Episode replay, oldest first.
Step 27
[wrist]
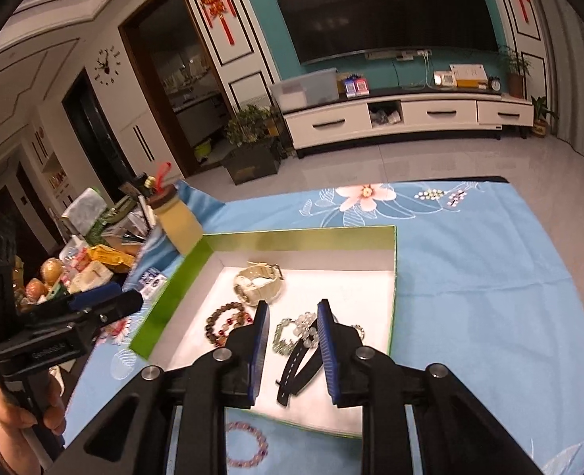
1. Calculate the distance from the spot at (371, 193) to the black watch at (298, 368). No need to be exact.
roughly 0.33 m
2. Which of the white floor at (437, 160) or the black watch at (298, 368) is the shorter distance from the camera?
Should be the black watch.
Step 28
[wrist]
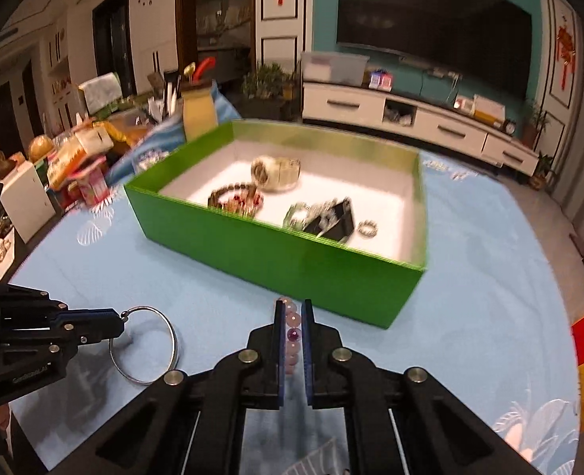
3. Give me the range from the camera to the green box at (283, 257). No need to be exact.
It's roughly 0.17 m from the lens.
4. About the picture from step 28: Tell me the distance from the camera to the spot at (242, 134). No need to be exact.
About 0.35 m from the camera.
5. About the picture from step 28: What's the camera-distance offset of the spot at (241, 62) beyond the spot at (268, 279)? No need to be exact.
By about 2.83 m.
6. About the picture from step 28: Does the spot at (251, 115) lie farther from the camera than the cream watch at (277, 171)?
Yes.
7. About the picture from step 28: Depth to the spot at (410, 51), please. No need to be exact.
1.31 m, roughly.
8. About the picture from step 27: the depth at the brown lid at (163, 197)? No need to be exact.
It's 0.39 m away.
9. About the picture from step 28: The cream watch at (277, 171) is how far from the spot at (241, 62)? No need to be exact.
Approximately 3.87 m.
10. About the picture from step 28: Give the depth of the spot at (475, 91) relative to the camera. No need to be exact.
I'd estimate 1.31 m.
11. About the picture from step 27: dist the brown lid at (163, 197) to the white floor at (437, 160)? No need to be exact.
Around 1.55 m.
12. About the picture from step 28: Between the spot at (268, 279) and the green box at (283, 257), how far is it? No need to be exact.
It comes to 0.04 m.
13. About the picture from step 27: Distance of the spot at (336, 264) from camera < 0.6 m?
Yes.
